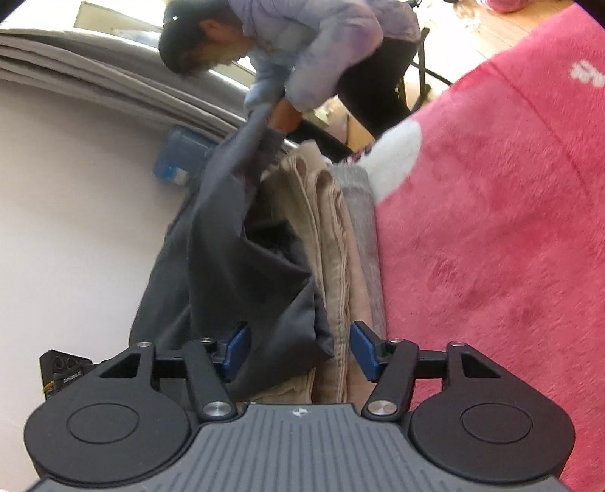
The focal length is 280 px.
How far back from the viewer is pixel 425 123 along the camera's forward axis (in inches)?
8.48

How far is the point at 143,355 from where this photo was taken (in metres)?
0.076

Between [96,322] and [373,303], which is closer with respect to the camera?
[373,303]

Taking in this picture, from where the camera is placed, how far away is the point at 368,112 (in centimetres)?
48.1

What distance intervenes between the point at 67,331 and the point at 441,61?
1769 mm

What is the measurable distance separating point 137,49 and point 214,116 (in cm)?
45.0

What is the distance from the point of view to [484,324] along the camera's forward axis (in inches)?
5.33

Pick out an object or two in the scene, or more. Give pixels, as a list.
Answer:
- dark garment (226,257)

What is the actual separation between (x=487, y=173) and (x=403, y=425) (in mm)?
178

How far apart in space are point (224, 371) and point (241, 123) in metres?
1.107

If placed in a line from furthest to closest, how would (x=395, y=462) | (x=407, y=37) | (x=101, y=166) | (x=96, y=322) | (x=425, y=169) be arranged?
1. (x=101, y=166)
2. (x=96, y=322)
3. (x=407, y=37)
4. (x=425, y=169)
5. (x=395, y=462)

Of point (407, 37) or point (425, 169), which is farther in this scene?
point (407, 37)

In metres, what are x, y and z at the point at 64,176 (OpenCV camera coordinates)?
(-0.925, -0.326, 0.782)

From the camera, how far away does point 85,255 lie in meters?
0.785

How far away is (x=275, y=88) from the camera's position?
0.780 meters

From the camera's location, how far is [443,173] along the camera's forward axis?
0.620ft

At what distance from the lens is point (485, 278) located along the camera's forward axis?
0.144 m

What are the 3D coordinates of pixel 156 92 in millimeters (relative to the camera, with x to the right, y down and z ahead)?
(-544, -629, 826)
